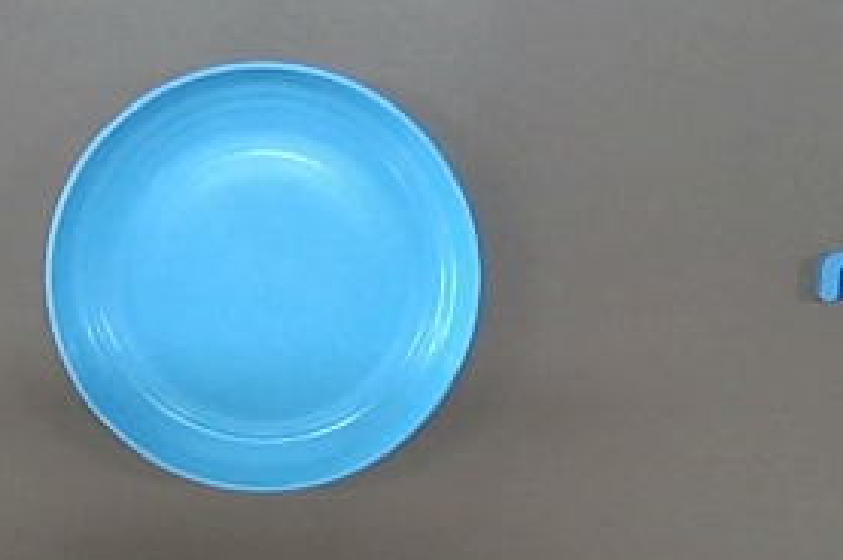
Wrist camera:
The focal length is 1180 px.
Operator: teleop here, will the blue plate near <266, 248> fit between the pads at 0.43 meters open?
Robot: Yes
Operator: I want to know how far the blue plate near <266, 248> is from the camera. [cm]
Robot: 54.9 centimeters
